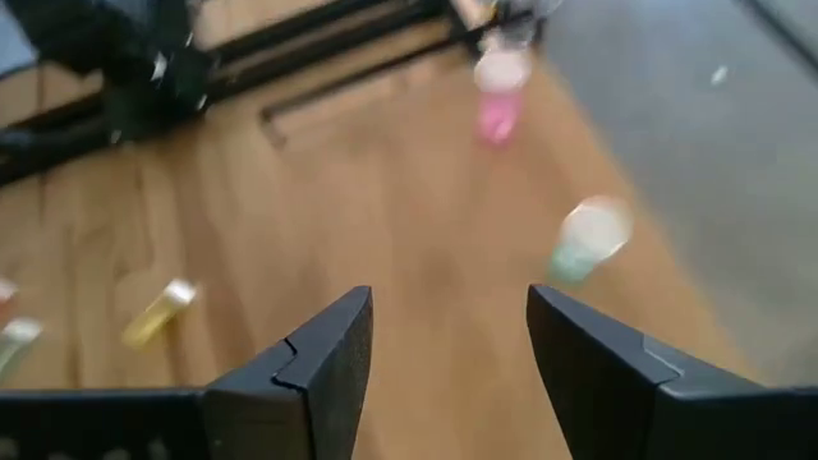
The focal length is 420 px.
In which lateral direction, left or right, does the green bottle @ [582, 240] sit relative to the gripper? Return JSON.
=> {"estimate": "right"}
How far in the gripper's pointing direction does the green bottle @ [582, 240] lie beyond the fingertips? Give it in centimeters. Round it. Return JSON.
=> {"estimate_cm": 8}
